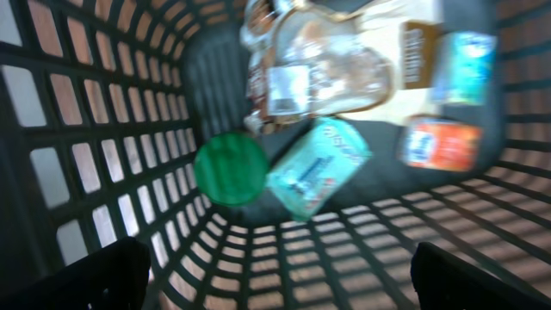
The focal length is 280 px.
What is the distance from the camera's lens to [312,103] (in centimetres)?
29.7

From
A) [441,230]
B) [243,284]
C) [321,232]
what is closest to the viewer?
[243,284]

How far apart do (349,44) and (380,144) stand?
0.12m

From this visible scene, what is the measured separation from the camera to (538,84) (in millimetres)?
279

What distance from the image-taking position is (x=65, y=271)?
0.223 ft

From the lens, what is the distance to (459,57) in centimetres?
29.6

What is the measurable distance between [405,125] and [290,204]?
0.16 metres

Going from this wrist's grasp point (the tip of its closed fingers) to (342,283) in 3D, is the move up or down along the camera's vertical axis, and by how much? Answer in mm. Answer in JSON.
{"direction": "down", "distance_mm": 63}

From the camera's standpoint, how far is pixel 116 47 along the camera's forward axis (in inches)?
7.63

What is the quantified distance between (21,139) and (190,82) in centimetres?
20.9

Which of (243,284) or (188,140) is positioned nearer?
(243,284)

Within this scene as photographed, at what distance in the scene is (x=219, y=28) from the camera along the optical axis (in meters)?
0.30

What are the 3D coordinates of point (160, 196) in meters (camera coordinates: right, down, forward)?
(-0.091, 0.032, 0.218)

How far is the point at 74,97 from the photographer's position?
0.497 feet

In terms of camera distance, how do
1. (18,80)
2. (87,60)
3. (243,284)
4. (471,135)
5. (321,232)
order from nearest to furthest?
(18,80) < (87,60) < (243,284) < (321,232) < (471,135)

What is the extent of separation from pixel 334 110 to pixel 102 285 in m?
0.27

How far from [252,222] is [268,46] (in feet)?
0.64

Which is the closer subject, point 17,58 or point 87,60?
point 17,58

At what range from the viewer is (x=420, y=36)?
0.30 meters

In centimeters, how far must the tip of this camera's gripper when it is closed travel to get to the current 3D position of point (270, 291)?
14.3

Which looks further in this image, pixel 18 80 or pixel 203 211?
pixel 203 211

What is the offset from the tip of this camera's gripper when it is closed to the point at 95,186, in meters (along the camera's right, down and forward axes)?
(-0.100, -0.017, 0.059)

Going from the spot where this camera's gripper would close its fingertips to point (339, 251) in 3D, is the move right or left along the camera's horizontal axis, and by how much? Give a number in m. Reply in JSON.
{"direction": "right", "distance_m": 0.057}

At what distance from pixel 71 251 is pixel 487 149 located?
1.353 ft

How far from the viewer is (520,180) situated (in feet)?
0.94

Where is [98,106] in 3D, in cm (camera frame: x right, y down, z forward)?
(-10.8, -3.0, 16.8)

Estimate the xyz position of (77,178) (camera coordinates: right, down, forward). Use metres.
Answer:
(-0.103, 0.012, 0.143)
